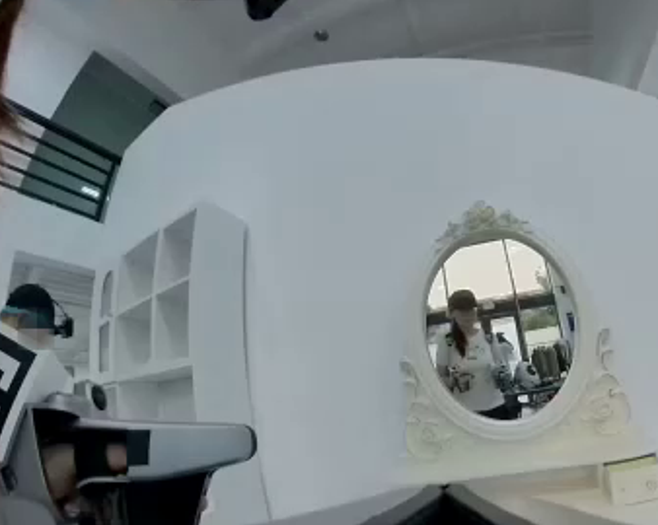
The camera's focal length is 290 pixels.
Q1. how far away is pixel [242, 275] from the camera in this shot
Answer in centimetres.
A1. 136.6 cm.

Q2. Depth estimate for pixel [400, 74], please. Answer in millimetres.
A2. 1292 mm from the camera.

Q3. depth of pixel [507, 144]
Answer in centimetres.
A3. It's 88.8 cm away.

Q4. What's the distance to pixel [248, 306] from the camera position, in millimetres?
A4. Roughly 1295 mm.

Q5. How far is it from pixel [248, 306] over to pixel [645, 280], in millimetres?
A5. Straight line: 1442 mm.

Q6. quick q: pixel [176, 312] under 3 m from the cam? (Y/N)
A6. Y

